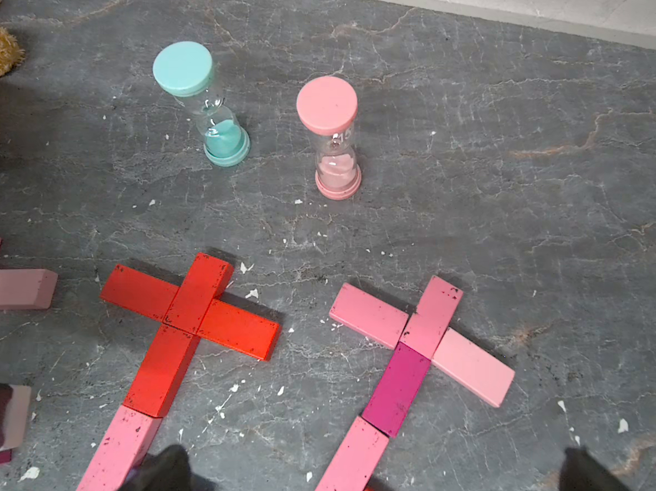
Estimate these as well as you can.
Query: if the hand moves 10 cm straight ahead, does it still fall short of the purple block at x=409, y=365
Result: yes
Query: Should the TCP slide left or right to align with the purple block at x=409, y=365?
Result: From what I can see, right.
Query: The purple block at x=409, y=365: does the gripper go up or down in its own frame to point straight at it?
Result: It's down.
